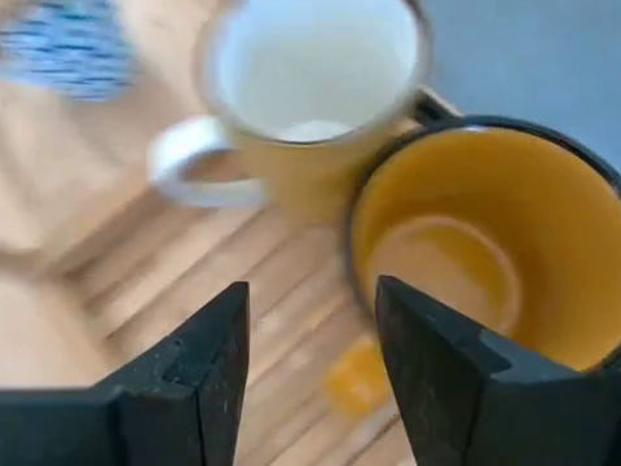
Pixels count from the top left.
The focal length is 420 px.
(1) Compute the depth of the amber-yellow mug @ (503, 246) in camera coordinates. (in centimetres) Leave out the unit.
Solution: 22.5
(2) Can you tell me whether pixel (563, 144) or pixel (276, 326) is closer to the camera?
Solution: pixel (563, 144)
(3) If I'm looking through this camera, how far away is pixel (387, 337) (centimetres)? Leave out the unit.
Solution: 9.6
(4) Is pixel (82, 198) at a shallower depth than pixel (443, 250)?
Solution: Nope
